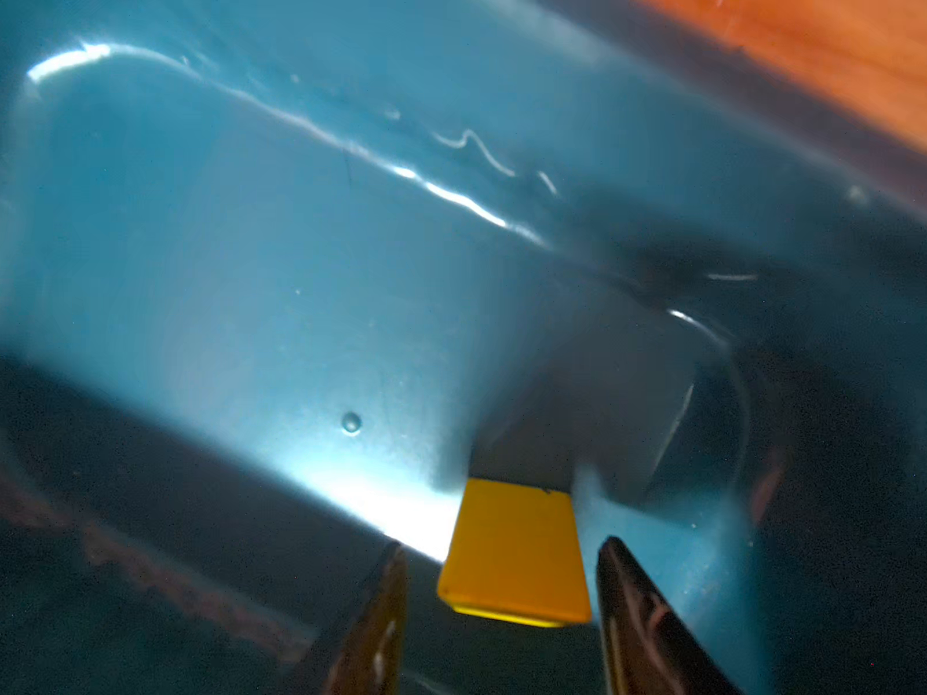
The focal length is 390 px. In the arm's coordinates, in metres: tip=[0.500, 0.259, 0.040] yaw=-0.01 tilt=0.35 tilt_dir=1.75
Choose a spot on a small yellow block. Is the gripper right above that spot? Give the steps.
Small yellow block: at (511, 575)
Going straight down, the gripper lands at: (508, 562)
Offset right in the image ≈ 0.001 m
Offset up in the image ≈ 0.002 m
Image right, in the arm's axes = (cos(yaw), sin(yaw)) = (cos(-0.01), sin(-0.01)) = (1.000, -0.010)
Image up, in the arm's axes = (-sin(yaw), cos(yaw)) = (0.010, 1.000)
Move = offset right × image right + offset up × image up = 0.001 × (1.000, -0.010) + 0.002 × (0.010, 1.000) = (0.001, 0.002) m
Goal = tip + move = (0.500, 0.259) + (0.001, 0.002) = (0.501, 0.261) m
Distance to move = √(0.001² + 0.002²) = 0.002 m
Lined up (within 0.02 m)? 0.002 < 0.02, so yes
